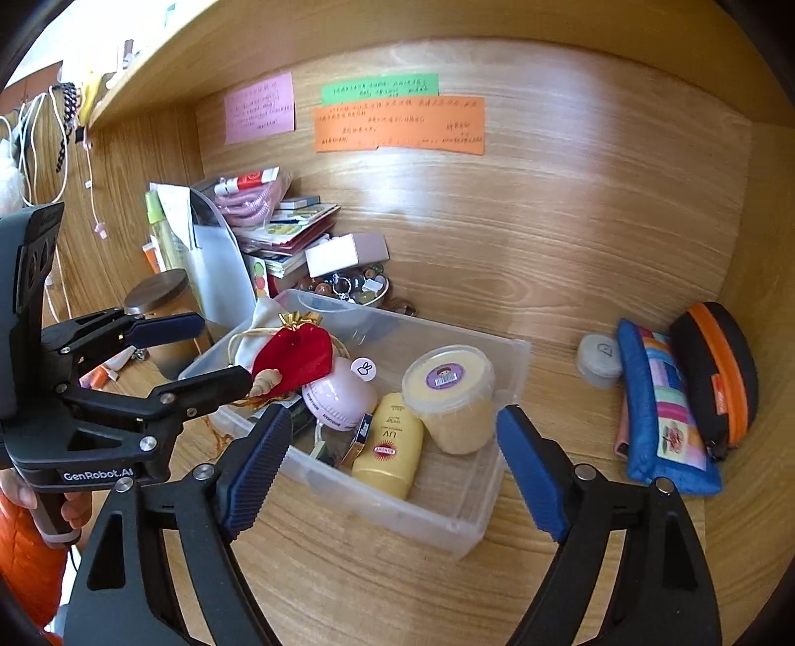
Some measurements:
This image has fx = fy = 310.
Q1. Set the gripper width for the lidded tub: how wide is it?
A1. 0.061m

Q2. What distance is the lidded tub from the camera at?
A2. 0.201m

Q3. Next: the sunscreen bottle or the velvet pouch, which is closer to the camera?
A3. The sunscreen bottle

